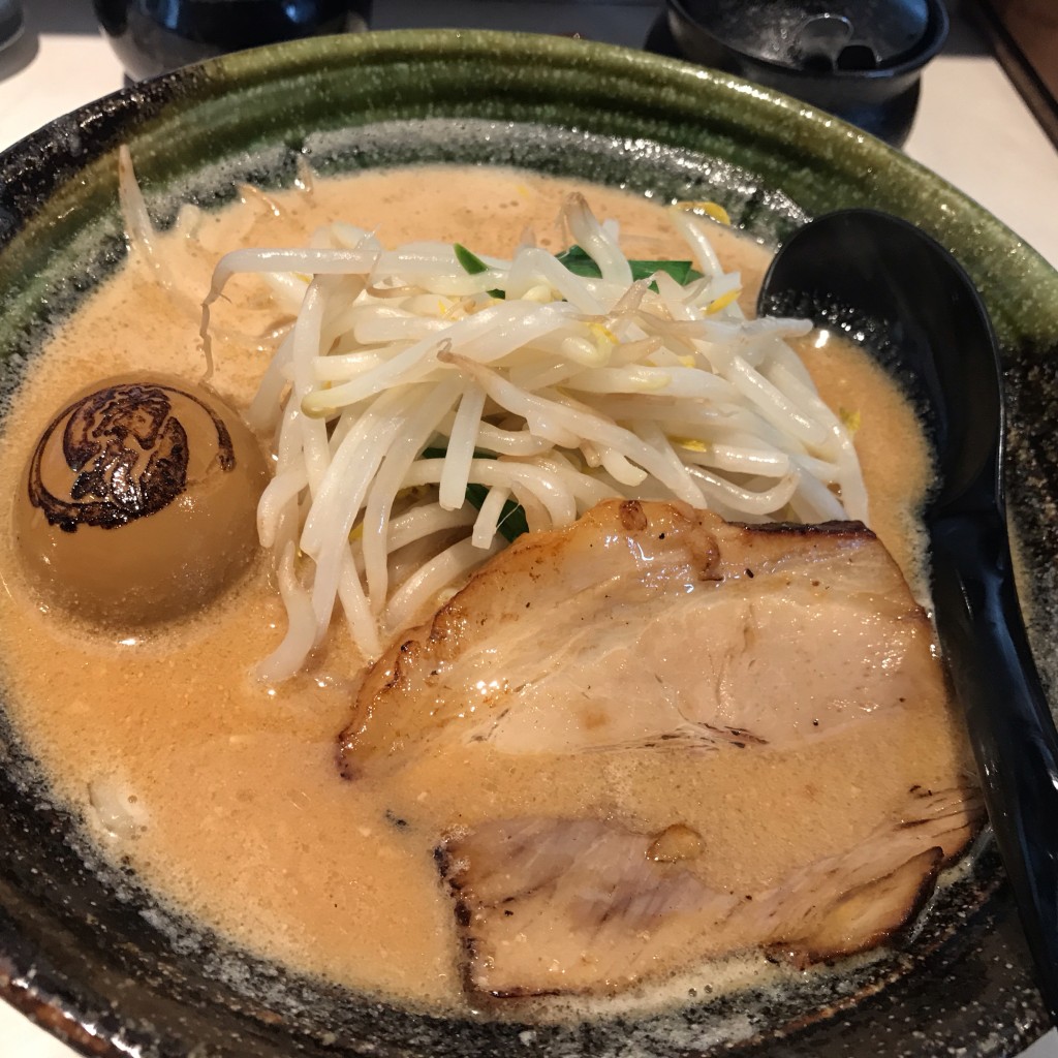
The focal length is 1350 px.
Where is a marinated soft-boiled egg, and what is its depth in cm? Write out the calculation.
Pixel: (139, 501)
Endpoints: (51, 603), (224, 404)
Apparent size = sqrt((224 - 51)**2 + (603 - 404)**2) = 264 px
Physical size ~ 4.4 cm
Depth = focal length * physical size / apparent size = 1350 * 4.4 / 264 = 22.5 cm
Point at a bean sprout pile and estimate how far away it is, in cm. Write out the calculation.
Pixel: (509, 409)
Endpoints: (255, 426), (805, 378)
Apparent size = sqrt((805 - 255)**2 + (426 - 378)**2) = 552 px
Physical size ~ 10.0 cm
Depth = focal length * physical size / apparent size = 1350 * 10.0 / 552 = 24.5 cm
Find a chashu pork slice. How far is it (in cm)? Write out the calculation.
Pixel: (653, 641)
Endpoints: (365, 678), (920, 611)
Apparent size = sqrt((920 - 365)**2 + (678 - 611)**2) = 559 px
Physical size ~ 9.4 cm
Depth = focal length * physical size / apparent size = 1350 * 9.4 / 559 = 22.7 cm
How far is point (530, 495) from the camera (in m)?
0.237
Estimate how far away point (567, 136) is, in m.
0.312
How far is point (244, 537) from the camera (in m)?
0.236
